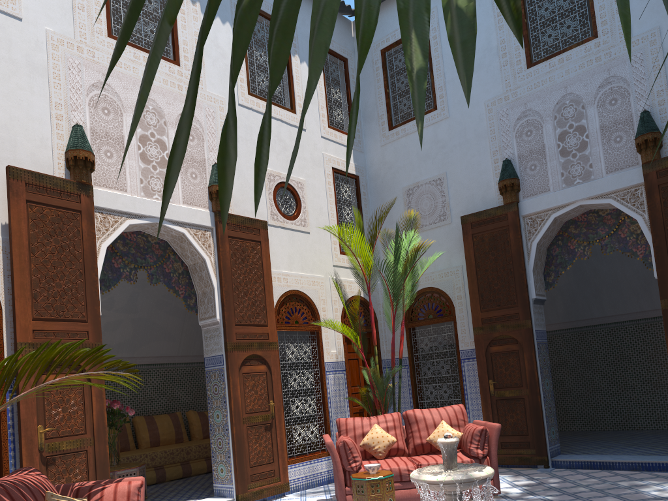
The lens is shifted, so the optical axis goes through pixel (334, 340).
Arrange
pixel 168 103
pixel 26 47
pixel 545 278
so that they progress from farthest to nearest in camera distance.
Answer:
pixel 545 278 > pixel 168 103 > pixel 26 47

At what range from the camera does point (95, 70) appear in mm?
4275

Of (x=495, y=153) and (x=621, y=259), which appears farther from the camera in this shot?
(x=621, y=259)

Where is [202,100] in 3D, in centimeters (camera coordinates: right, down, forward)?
(-115, -210, 500)

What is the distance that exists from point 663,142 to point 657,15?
1056mm

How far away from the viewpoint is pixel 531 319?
538 cm

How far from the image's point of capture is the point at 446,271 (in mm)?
6006

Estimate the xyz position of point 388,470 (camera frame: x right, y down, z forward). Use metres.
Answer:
(0.38, 0.91, 4.02)

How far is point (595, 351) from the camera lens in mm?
7200

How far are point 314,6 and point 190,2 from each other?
471cm

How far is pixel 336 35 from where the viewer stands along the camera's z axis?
260 inches

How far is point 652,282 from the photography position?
677 centimetres

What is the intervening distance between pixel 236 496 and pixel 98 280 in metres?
2.04

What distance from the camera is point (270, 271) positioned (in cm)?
527

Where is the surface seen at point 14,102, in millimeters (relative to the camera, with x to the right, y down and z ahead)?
(-2130, -1592, 3812)

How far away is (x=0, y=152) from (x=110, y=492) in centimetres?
236

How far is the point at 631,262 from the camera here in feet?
22.7

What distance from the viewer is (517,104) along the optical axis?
18.0ft

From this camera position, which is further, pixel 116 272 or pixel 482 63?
pixel 482 63

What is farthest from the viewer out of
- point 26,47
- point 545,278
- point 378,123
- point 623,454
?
point 378,123

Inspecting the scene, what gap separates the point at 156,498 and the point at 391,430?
222 centimetres

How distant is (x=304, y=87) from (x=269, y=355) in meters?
2.98

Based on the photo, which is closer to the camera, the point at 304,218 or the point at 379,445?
the point at 379,445
